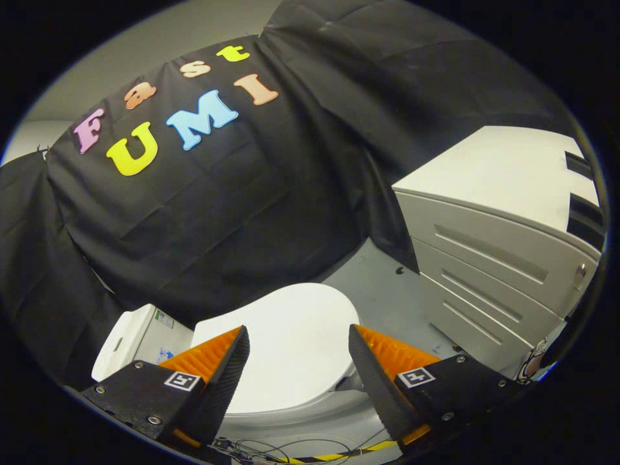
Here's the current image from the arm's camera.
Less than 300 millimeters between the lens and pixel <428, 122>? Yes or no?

no

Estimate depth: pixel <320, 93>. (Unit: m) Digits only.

0.912

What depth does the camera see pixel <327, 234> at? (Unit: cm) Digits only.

127.3

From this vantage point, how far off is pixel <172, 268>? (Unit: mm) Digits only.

986

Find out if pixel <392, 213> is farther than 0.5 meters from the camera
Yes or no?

yes

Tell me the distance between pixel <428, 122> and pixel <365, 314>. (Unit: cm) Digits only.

96.1

